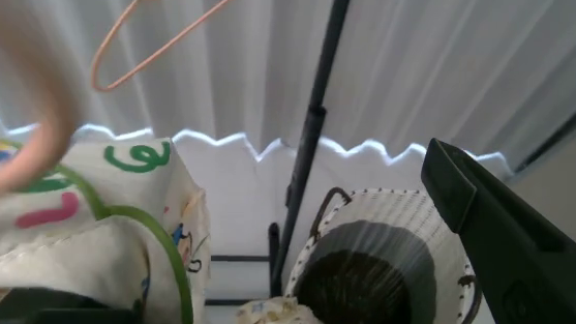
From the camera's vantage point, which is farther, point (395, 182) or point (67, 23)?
point (395, 182)

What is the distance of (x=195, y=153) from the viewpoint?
4.380 ft

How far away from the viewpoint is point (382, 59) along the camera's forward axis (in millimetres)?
1106

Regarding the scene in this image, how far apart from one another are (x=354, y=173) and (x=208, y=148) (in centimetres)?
60.8

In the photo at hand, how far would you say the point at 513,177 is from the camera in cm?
134.8

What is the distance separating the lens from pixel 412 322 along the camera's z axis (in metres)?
0.878

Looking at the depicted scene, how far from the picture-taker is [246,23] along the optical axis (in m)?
0.993

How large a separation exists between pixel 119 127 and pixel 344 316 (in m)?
1.090

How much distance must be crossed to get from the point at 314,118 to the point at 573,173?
1092 millimetres

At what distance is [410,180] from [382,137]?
0.216 m

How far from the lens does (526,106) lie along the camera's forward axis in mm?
1307

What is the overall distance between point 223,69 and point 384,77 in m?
0.553

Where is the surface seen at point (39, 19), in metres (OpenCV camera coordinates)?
(-0.754, -0.434, 0.967)

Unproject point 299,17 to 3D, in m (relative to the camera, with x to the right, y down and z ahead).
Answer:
(0.033, -0.427, 0.980)

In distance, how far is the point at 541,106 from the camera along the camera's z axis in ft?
4.299

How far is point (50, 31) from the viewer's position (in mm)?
1001

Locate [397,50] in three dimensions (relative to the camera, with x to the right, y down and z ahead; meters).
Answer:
(0.352, -0.360, 1.081)

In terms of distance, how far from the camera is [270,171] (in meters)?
1.332

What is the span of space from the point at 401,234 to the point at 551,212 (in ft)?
2.180

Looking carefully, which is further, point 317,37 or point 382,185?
point 382,185

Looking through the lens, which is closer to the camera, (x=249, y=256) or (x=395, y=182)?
(x=249, y=256)
